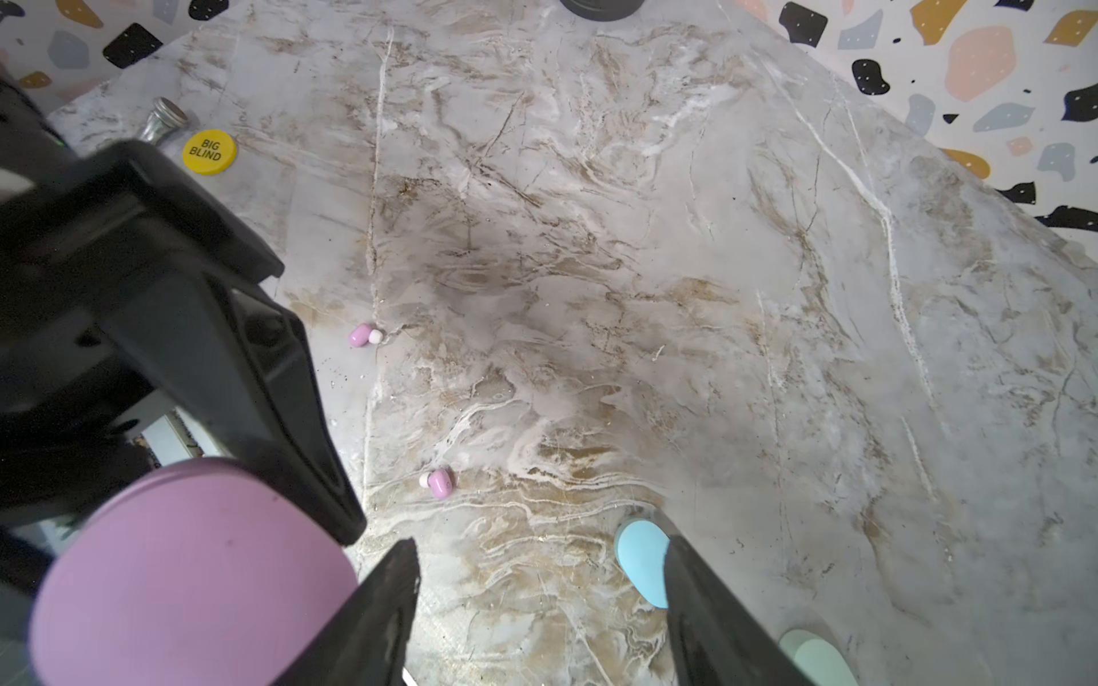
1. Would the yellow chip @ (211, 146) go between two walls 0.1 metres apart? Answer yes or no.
Yes.
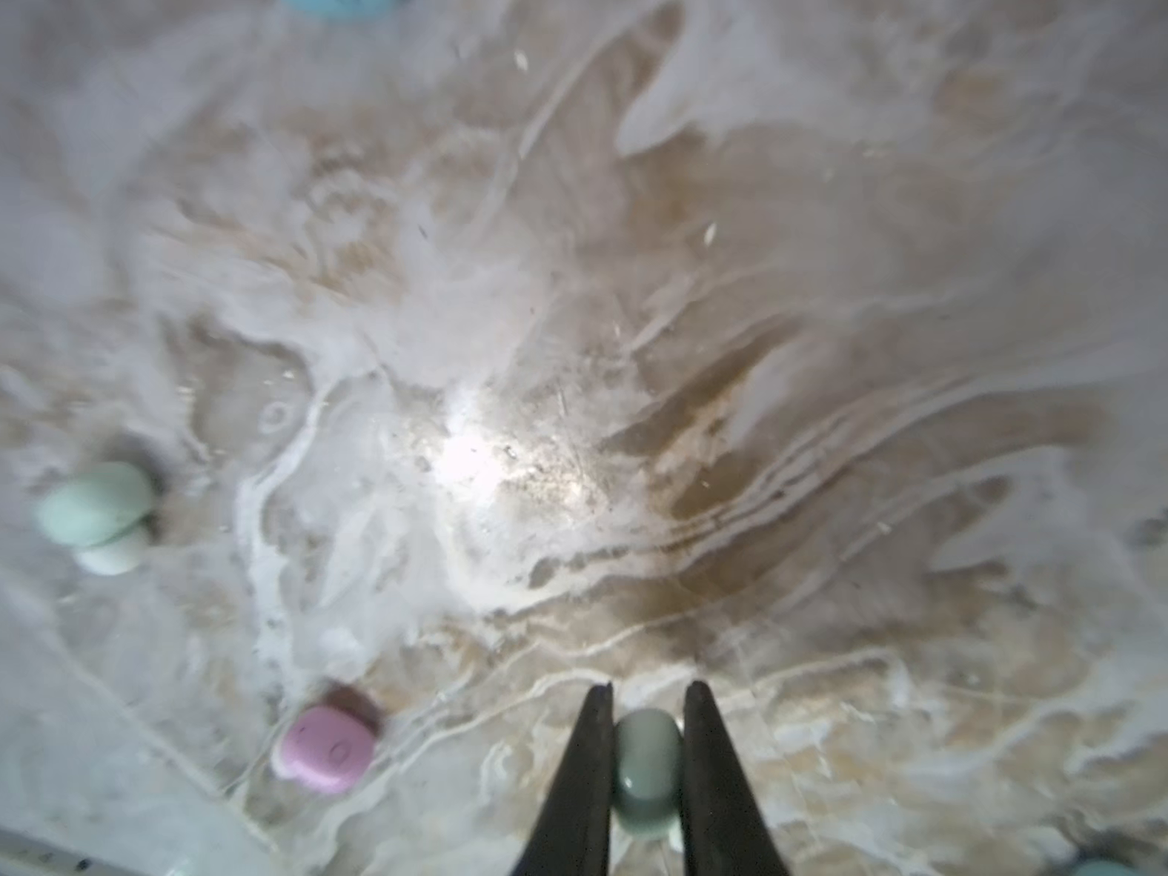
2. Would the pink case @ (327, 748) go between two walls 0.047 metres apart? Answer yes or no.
Yes.
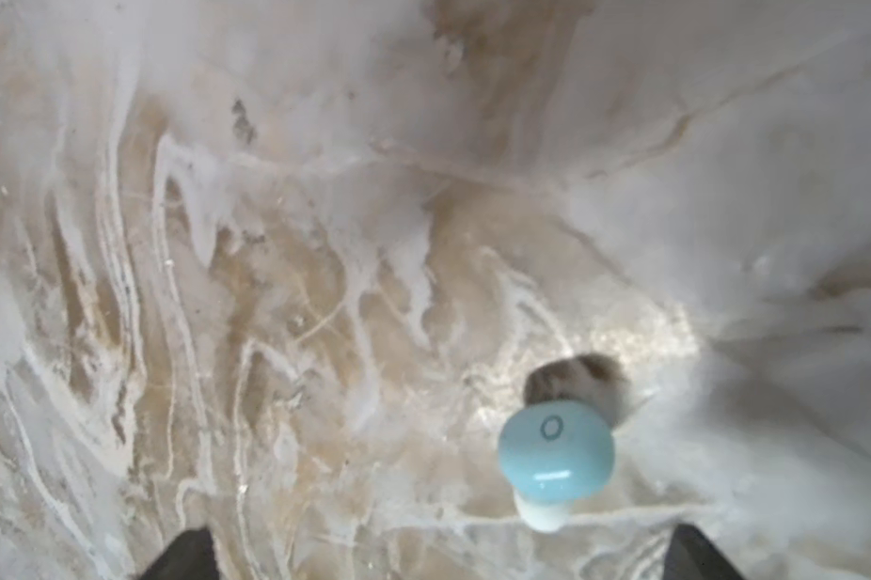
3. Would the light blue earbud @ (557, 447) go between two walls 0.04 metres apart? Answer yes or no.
Yes.
